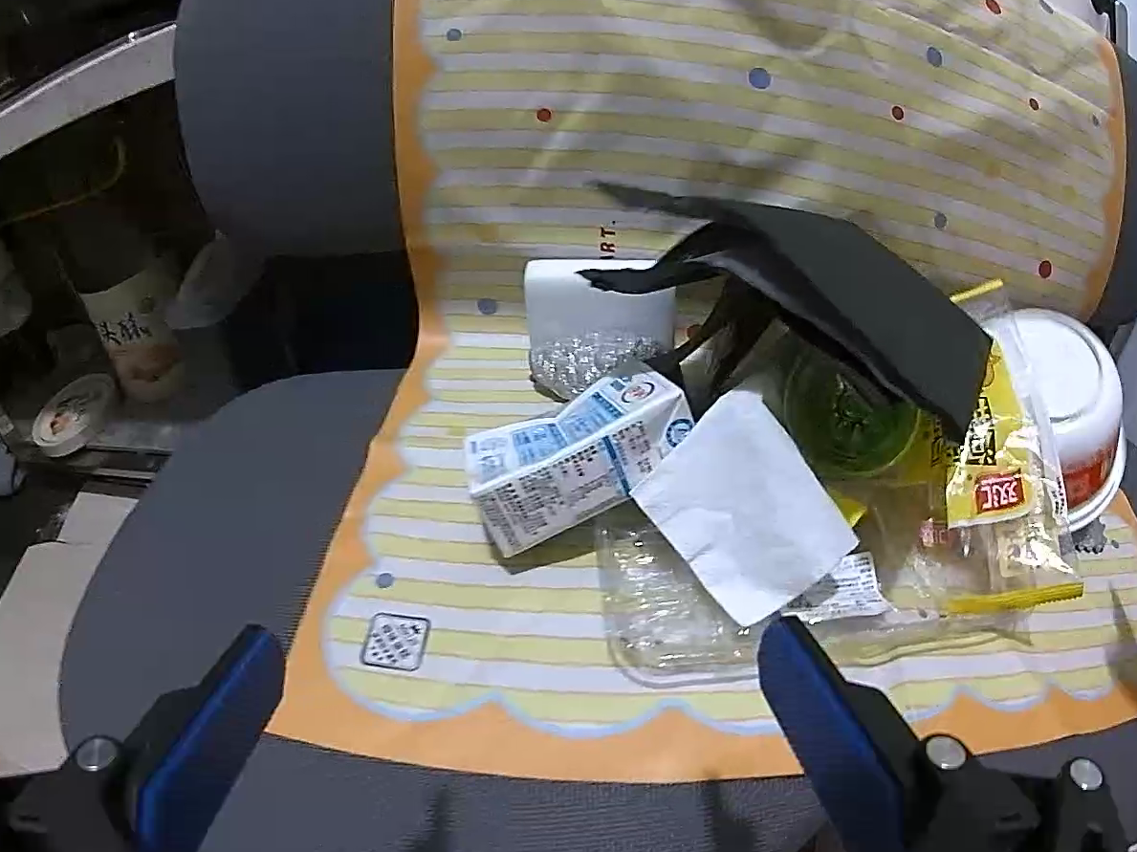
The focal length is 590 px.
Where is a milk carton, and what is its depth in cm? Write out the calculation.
Pixel: (573, 463)
Endpoints: (475, 504), (688, 411)
Apparent span = √((688 − 475)² + (504 − 411)²) = 232 px
Real span ≈ 10.6 cm
Distance from the camera = focal length × real span ÷ apparent span = 590 × 10.6 ÷ 232 = 27.0 cm
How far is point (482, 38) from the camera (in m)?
0.305
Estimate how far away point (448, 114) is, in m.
0.335
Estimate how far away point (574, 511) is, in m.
0.270
